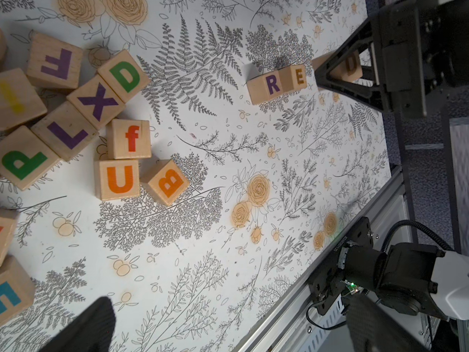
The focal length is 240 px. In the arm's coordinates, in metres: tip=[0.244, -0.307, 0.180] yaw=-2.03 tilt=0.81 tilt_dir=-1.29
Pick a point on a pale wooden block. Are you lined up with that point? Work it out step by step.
Pale wooden block: pixel (20, 157)
Going straight down, the gripper lands at: (121, 233)
Gap right in the image ≈ -0.070 m
Gap up in the image ≈ 0.060 m
Image right, in the arm's axes = (cos(yaw), sin(yaw)) = (cos(-2.03), sin(-2.03)) = (-0.443, -0.896)
Image up, in the arm's axes = (-sin(yaw), cos(yaw)) = (0.896, -0.443)
Move = gap right · image right + gap up · image up = -0.070 · (-0.443, -0.896) + 0.060 · (0.896, -0.443) = (0.085, 0.036) m
New position = tip + move = (0.244, -0.307) + (0.085, 0.036) = (0.329, -0.271) m
Distance to move = √(0.085² + 0.036²) = 0.092 m
Lined up (within 0.02 m)? 0.092 ≥ 0.02, so no
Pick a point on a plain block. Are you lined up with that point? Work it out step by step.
Plain block: pixel (8, 98)
Going straight down, the gripper lands at: (121, 233)
Gap right in the image ≈ -0.077 m
Gap up in the image ≈ 0.095 m
Image right, in the arm's axes = (cos(yaw), sin(yaw)) = (cos(-2.03), sin(-2.03)) = (-0.443, -0.896)
Image up, in the arm's axes = (-sin(yaw), cos(yaw)) = (0.896, -0.443)
Move = gap right · image right + gap up · image up = -0.077 · (-0.443, -0.896) + 0.095 · (0.896, -0.443) = (0.119, 0.027) m
New position = tip + move = (0.244, -0.307) + (0.119, 0.027) = (0.363, -0.280) m
Distance to move = √(0.119² + 0.027²) = 0.122 m
Lined up (within 0.02 m)? 0.122 ≥ 0.02, so no
